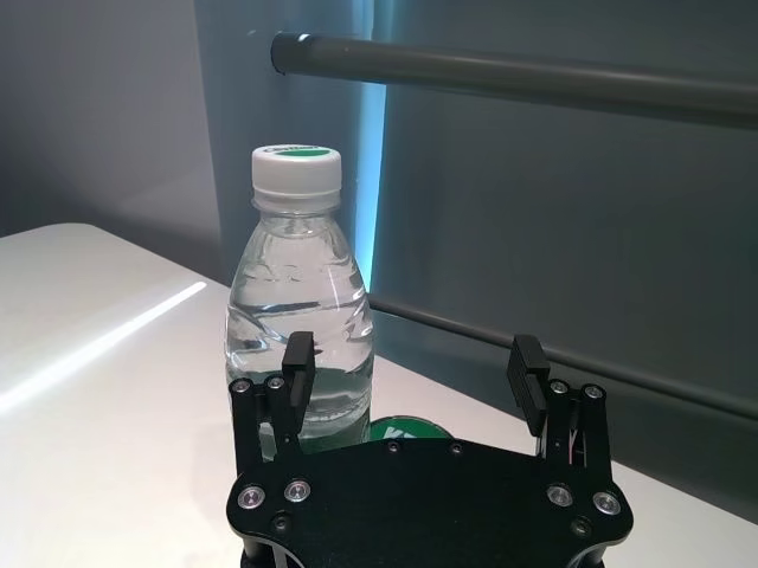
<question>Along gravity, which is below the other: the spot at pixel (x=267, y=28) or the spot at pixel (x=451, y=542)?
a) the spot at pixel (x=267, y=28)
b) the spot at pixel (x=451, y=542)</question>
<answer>b</answer>
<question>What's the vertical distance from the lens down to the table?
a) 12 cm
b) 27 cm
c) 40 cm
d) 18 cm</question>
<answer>b</answer>
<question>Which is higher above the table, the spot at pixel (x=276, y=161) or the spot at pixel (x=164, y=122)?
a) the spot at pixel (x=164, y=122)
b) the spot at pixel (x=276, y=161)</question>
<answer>b</answer>
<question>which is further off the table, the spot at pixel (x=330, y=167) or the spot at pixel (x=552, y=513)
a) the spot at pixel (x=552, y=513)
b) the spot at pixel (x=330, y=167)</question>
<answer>b</answer>
